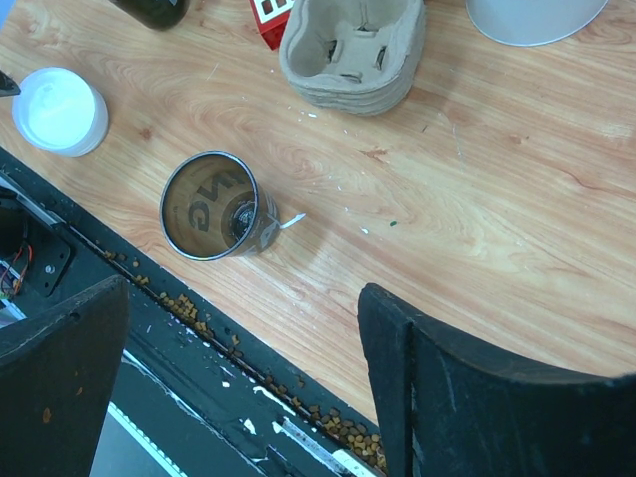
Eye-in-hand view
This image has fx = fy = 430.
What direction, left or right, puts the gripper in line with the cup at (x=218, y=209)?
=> left
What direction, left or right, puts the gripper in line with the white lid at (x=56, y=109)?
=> left
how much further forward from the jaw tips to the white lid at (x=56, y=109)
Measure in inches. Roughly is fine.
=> 13
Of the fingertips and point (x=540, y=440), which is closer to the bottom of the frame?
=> point (x=540, y=440)
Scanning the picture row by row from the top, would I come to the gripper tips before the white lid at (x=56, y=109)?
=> no
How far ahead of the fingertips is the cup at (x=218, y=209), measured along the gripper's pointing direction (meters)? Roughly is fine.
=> 0.20
